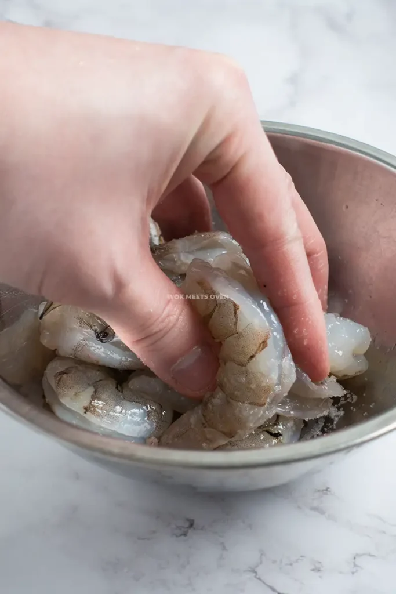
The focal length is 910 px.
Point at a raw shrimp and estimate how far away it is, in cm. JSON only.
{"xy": [238, 357], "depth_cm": 28.6}
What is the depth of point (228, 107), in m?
0.26
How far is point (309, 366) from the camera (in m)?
0.31
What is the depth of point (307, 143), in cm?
34.6
